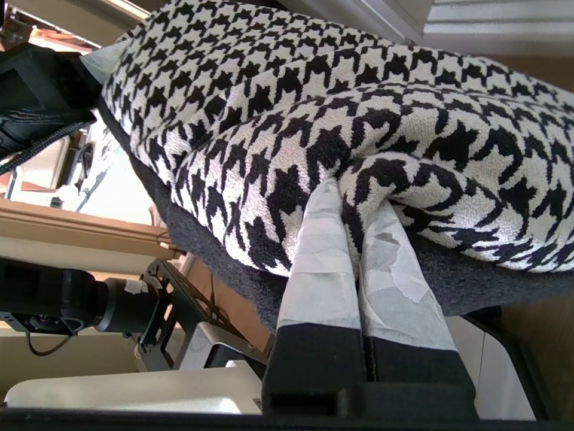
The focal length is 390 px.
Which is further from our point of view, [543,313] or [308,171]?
[543,313]

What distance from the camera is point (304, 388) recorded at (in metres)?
0.067

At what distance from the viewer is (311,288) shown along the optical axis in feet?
0.283

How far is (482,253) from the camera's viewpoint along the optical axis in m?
0.136

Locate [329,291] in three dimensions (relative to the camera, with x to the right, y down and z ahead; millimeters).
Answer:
(10, 17, 85)

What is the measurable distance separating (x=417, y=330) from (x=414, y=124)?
0.242 ft

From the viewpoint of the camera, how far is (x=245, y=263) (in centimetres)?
15.2

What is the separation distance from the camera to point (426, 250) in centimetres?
13.2

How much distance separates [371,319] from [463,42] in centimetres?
83.6

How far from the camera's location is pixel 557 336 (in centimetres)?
61.3

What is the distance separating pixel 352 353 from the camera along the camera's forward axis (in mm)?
73

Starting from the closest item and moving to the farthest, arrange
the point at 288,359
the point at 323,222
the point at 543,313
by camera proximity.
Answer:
1. the point at 288,359
2. the point at 323,222
3. the point at 543,313

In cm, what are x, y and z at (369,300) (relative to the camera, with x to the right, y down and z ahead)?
(1.9, 1.9, 8.5)

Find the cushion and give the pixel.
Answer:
[381, 108]

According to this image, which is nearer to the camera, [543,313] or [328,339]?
[328,339]

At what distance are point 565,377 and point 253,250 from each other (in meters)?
0.698

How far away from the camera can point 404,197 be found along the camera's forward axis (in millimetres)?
116

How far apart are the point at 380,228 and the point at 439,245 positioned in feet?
0.131
